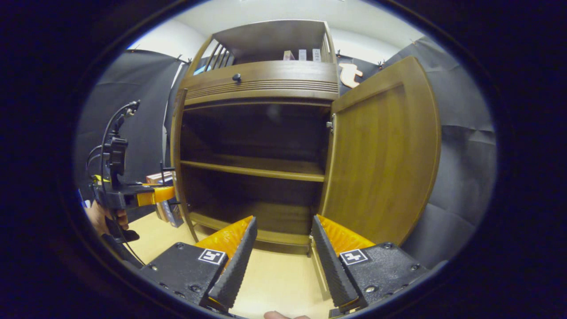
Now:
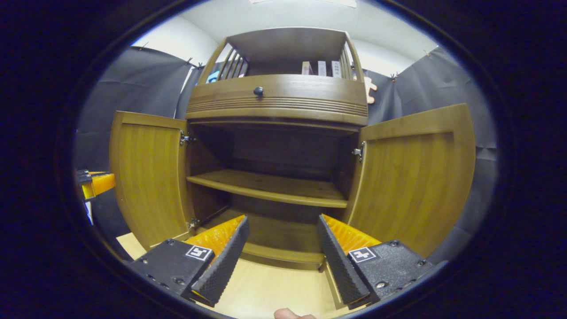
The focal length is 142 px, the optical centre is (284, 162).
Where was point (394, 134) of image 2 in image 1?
[355, 101]
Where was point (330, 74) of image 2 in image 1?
[310, 60]
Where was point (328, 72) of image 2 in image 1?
[308, 58]
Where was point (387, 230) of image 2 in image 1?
[358, 198]
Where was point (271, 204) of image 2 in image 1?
[259, 186]
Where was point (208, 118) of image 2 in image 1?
[195, 105]
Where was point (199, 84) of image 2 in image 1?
[186, 77]
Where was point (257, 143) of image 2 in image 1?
[243, 128]
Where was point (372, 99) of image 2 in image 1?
[358, 85]
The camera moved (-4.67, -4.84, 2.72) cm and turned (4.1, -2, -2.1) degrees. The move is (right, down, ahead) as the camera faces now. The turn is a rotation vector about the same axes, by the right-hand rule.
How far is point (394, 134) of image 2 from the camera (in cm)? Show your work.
Same point in image 1: (355, 101)
Lens distortion: too large to triangulate
Depth by eye ~ 17.9 cm
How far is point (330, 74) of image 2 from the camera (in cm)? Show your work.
Same point in image 1: (310, 60)
Lens distortion: too large to triangulate
Depth by eye ~ 54.2 cm
